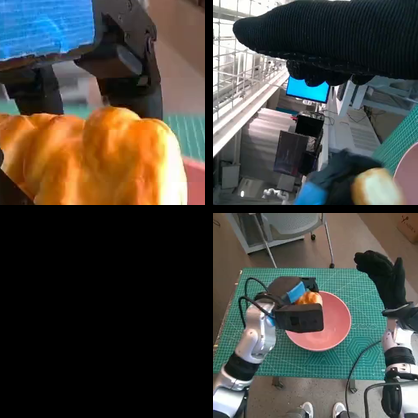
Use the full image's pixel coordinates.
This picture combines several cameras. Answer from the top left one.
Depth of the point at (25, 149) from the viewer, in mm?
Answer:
108 mm
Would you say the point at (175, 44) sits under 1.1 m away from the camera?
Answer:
no
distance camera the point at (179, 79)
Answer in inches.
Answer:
72.6 in
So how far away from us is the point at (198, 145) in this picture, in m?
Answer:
0.377 m
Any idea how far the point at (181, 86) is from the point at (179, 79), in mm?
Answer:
73 mm
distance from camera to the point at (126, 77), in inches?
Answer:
5.2 in
